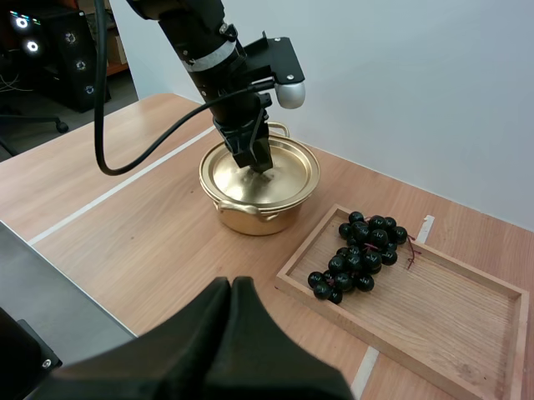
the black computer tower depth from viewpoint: 1784 millimeters
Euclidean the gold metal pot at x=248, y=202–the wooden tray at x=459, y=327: 287 millimeters
